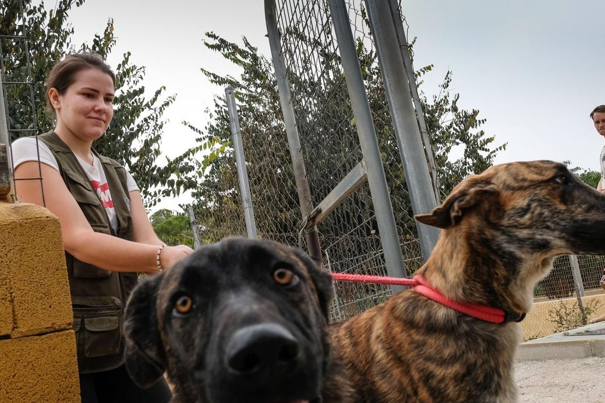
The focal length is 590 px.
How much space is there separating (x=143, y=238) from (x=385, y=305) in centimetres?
118

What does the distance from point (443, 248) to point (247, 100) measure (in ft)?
12.2

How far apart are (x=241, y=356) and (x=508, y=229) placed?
159 cm

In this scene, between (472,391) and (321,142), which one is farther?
(321,142)

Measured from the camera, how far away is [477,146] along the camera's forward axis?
19.6m

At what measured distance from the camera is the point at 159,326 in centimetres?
189

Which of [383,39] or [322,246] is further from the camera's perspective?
[322,246]

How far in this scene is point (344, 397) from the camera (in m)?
1.91

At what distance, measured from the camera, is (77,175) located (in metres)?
2.61

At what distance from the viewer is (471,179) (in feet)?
8.90

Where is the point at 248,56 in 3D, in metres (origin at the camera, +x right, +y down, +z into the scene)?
(-0.52, -1.41, 5.66)

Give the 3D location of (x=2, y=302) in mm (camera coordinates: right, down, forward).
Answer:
(-1143, 383, 2208)

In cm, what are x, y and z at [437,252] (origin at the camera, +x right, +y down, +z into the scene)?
(59, 22, 263)

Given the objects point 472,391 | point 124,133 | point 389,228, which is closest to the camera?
point 472,391

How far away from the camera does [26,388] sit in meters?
2.19

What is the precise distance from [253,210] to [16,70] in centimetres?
308

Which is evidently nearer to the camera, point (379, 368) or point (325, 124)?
point (379, 368)

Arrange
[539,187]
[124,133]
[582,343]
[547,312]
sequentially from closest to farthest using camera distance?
[539,187], [582,343], [124,133], [547,312]

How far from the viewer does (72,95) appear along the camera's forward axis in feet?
8.76

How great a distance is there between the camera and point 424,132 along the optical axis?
127 inches

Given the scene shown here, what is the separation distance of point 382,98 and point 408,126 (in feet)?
2.56

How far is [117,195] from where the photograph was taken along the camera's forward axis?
2.81 metres

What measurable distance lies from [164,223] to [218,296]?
25.0 m
